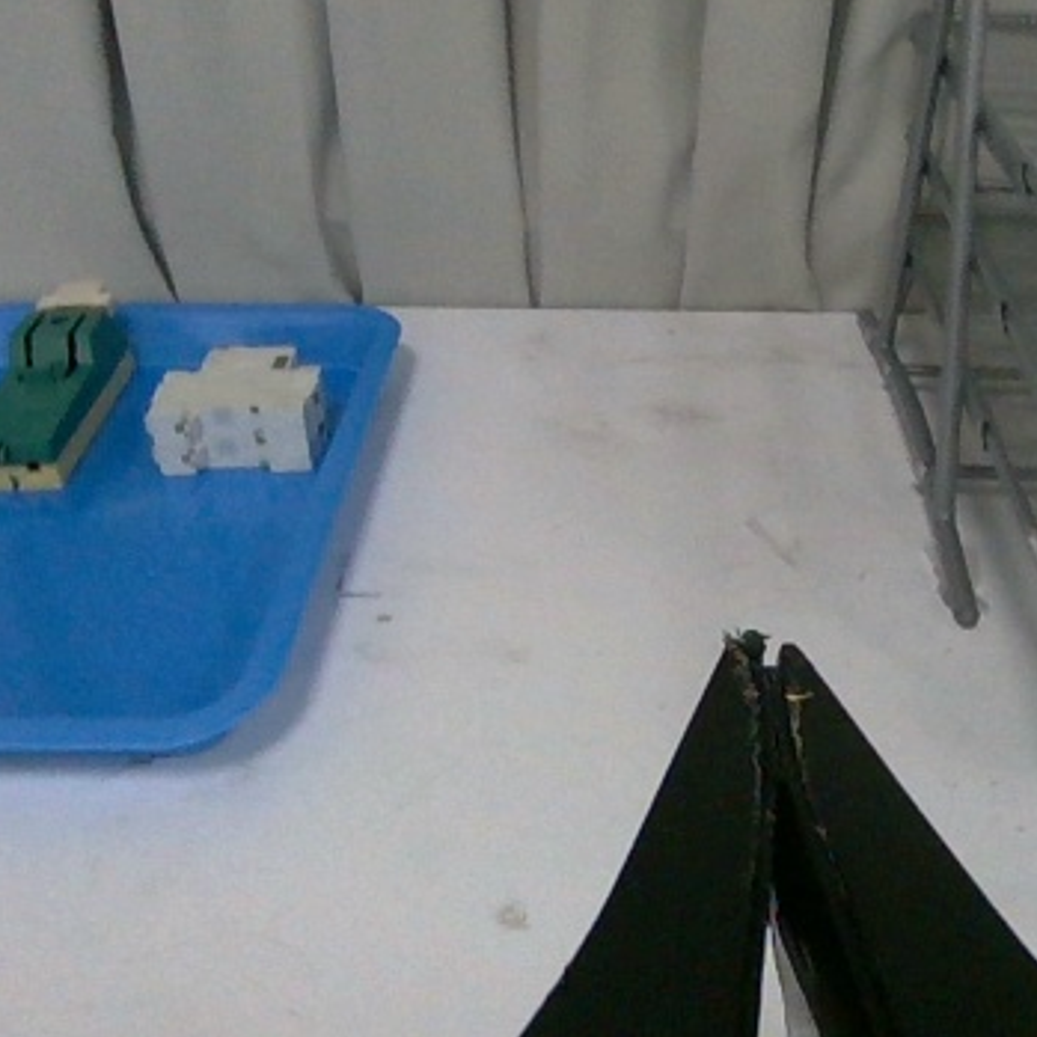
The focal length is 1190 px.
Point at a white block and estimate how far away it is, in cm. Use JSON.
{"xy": [233, 414], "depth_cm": 55.7}
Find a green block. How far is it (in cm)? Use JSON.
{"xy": [46, 402], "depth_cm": 57.6}
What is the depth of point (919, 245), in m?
0.657
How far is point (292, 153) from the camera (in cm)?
66.2
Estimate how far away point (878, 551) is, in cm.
53.6
